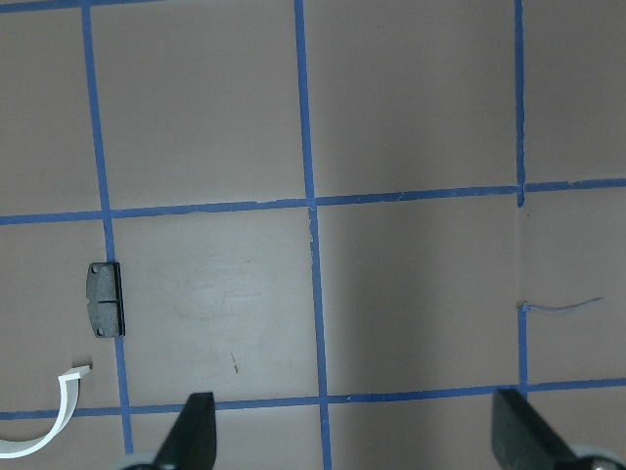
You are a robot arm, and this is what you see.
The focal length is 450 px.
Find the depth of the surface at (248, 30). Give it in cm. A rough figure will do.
about 50 centimeters

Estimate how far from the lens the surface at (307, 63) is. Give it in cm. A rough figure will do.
about 51 centimeters

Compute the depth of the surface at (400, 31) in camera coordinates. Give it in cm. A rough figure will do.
about 50 centimeters

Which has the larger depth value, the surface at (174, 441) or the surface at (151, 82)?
the surface at (151, 82)

